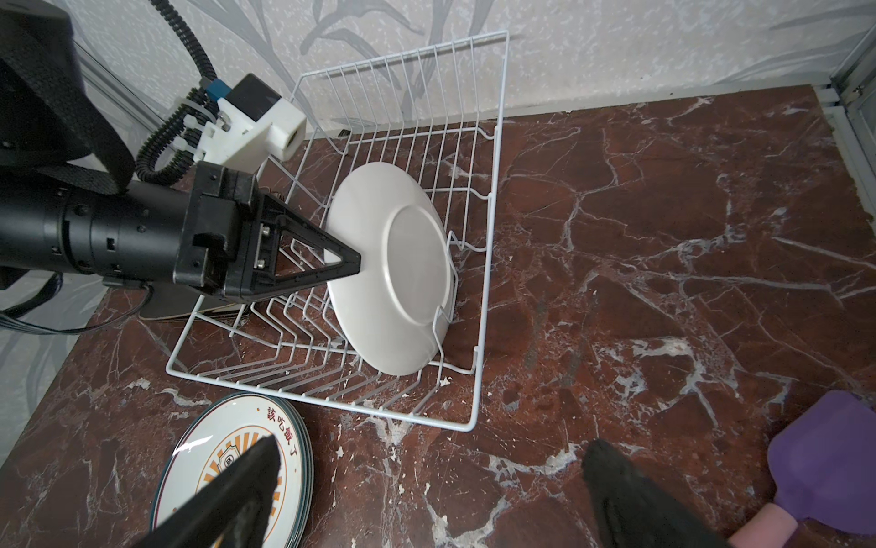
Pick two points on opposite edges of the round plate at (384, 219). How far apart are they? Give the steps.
Actual span ≈ 19.6 cm
Edge pixels: (386, 163), (393, 374)
Span in pixels = √((393 − 386)² + (374 − 163)²) = 211 px
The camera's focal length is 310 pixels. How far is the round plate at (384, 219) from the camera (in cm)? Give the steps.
Distance = focal length × actual span ÷ span in pixels = 310 × 19.6 ÷ 211 = 28.8 cm
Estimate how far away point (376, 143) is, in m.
0.562
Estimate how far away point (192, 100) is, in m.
0.212
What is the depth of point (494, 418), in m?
0.328
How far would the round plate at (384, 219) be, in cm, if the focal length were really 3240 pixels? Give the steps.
Distance = focal length × actual span ÷ span in pixels = 3240 × 19.6 ÷ 211 = 301.0 cm
